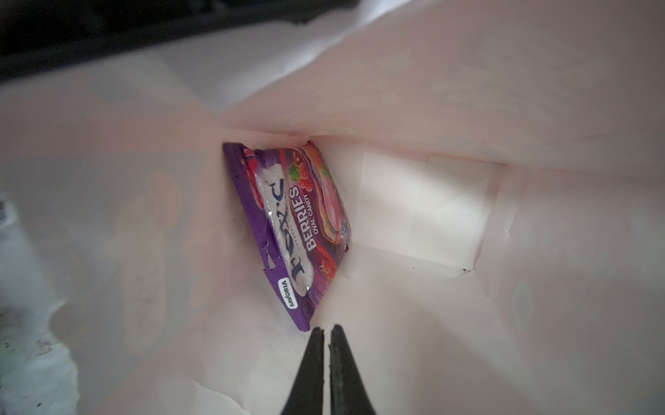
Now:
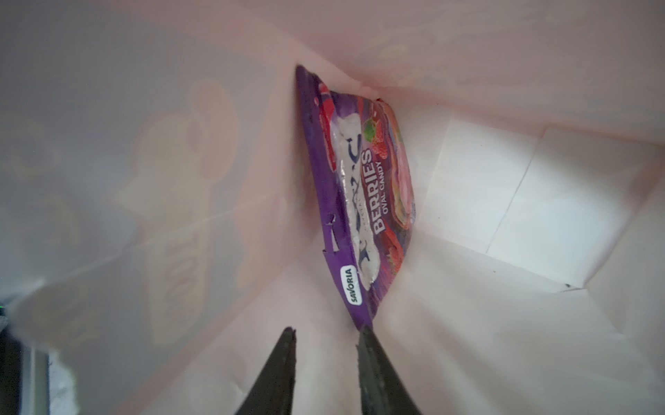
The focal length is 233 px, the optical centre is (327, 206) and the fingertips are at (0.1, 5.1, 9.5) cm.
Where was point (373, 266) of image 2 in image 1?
[307, 276]
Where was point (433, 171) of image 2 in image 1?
[358, 193]
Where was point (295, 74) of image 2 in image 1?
[222, 149]
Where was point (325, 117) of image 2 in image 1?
[251, 171]
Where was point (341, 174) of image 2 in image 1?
[268, 210]
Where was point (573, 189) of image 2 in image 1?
[453, 198]
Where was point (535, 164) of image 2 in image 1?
[426, 182]
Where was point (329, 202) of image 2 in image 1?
[261, 232]
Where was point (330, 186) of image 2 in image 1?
[260, 220]
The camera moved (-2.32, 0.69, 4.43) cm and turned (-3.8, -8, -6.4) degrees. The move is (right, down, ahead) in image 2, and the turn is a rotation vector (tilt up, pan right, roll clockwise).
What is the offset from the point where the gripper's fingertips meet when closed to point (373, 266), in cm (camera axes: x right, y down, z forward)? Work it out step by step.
Match in image 1: (307, 276)
Lens distortion: small
Without the rotation = (307, 276) rotated by (3.8, 8, 6.4) degrees = (333, 258)
Parallax in x = 333 - 373 = -40 px
Pixels from centre = 333 - 327 = 6 px
Depth = (focal length * move right - pixels from centre * move ahead) / parallax = (233 * (-2.32) - 6 * 4.43) / (-40) = (-540.56 - 26.58) / (-40) = -567.14 / (-40) = 14.2 cm
Right of the camera: about 2.8 cm
Down from the camera: about 3.4 cm
Offset = (right, down, depth) - fingertips = (2.8, 3.4, 14.2) - (0.1, 5.1, 9.5) = (2.7, -1.7, 4.7) cm
Between the fingers? no
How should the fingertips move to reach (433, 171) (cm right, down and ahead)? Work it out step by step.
Match in image 1: (358, 193)
Lens distortion: small
Without the rotation = (358, 193) rotated by (3.8, 8, 6.4) degrees = (394, 182)
Parallax in x = 394 - 433 = -39 px
Pixels from centre = 394 - 327 = 67 px
Depth = (focal length * move right - pixels from centre * move ahead) / parallax = (233 * (-2.32) - 67 * 4.43) / (-39) = (-540.56 - 296.81) / (-39) = -837.37 / (-39) = 21.5 cm
Right of the camera = (x - centre x) * depth / focal length = (433 - 327) * 21.5 / 233 = 9.8 cm
Down from the camera = (y - centre y) * depth / focal length = (171 - 206) * 21.5 / 233 = -3.2 cm
Offset = (right, down, depth) - fingertips = (9.8, -3.2, 21.5) - (0.1, 5.1, 9.5) = (9.7, -8.3, 12.0) cm
Between the fingers? no
